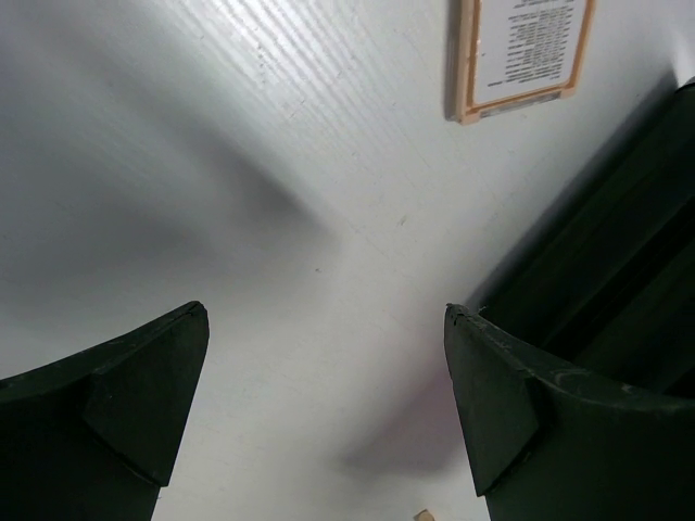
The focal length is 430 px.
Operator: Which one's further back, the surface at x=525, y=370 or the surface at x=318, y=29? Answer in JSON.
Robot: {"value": "surface at x=318, y=29"}
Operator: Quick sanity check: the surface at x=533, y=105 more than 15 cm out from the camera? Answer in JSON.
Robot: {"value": true}
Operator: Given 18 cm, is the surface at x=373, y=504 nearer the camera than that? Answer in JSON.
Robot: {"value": false}
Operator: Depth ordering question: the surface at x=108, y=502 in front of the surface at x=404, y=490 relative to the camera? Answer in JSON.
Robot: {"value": true}
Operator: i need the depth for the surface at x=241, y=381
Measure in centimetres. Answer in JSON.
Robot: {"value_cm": 24.2}
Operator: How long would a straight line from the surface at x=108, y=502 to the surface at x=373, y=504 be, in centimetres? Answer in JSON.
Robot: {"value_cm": 37.1}
